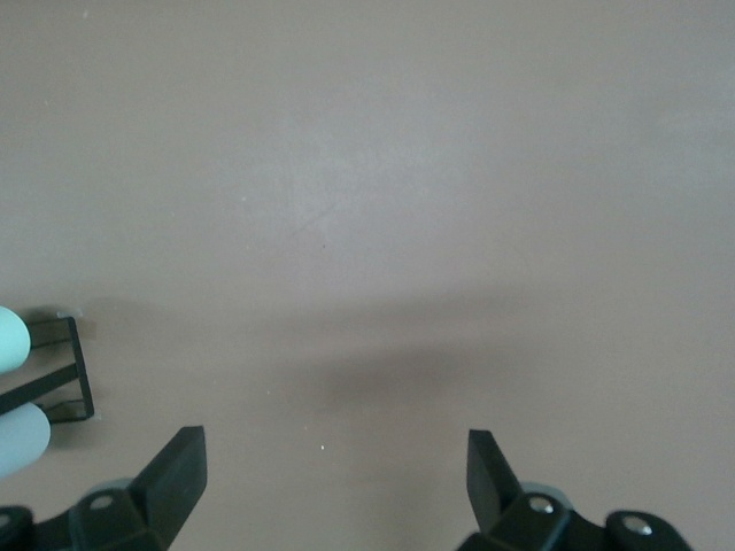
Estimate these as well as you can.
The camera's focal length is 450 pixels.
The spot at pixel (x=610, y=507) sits 58.2 centimeters from the camera.
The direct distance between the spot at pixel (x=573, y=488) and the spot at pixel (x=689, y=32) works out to 57.8 centimeters.
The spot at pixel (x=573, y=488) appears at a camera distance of 57.8 centimeters.
